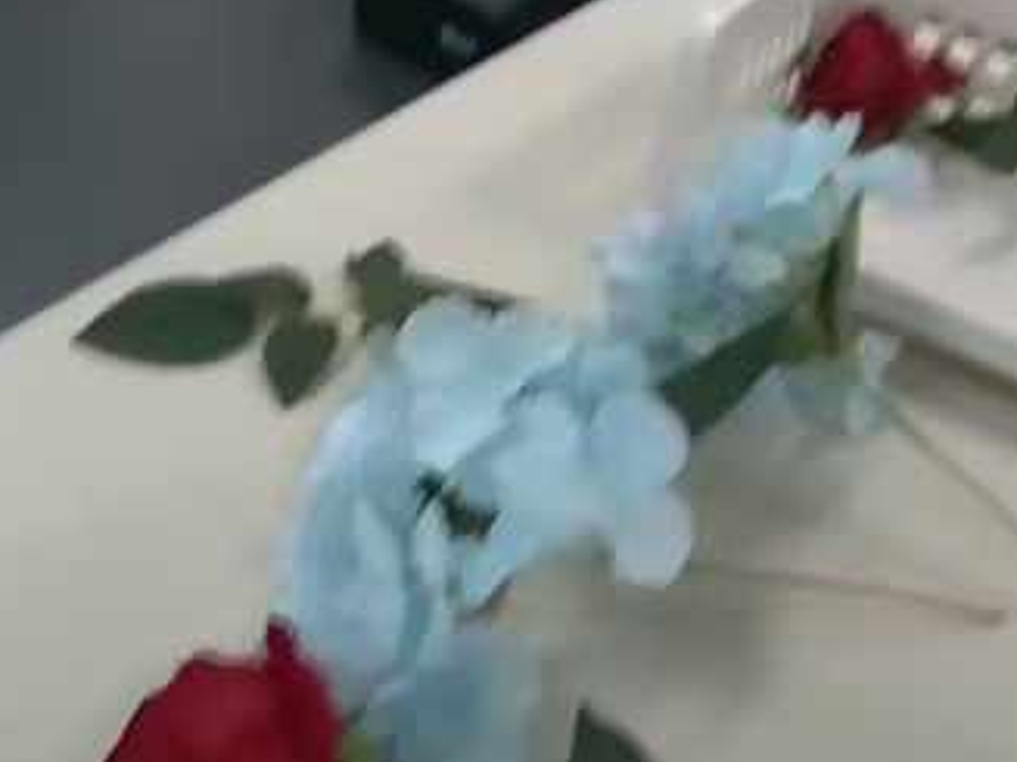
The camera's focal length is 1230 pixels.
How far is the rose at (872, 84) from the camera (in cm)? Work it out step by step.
Physical size ≈ 6.7 cm
Edges: (824, 47), (910, 114)
Size in pixels = √((910 − 824)² + (114 − 47)²) = 109 px
Depth = focal length × physical size / size in pixels = 1230 × 6.7 / 109 = 75.6 cm
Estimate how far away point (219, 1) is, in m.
2.417
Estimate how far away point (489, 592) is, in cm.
38.6
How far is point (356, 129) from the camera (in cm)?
215.9
